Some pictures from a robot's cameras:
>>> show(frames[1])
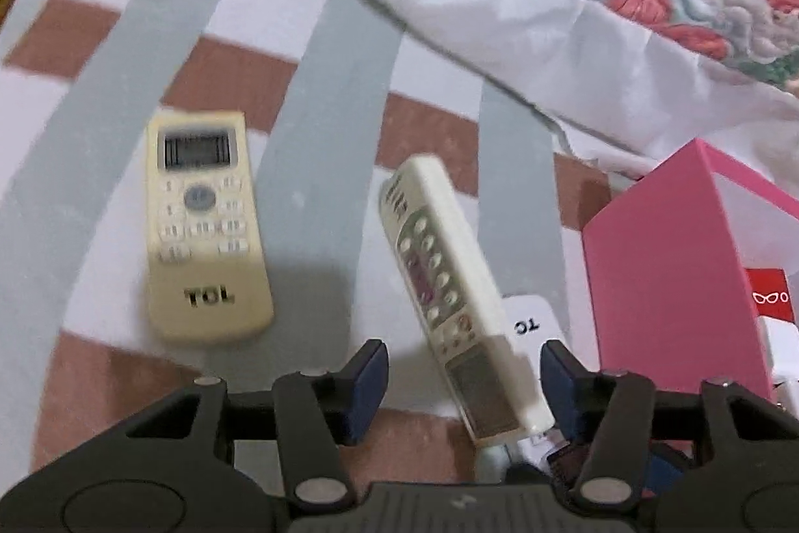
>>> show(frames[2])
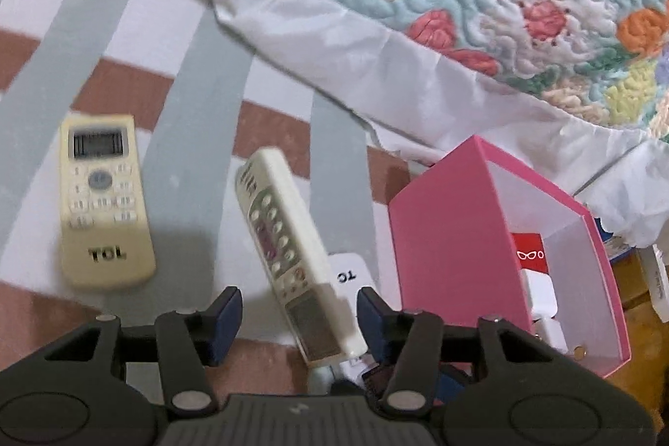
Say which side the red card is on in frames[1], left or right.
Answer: right
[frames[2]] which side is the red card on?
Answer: right
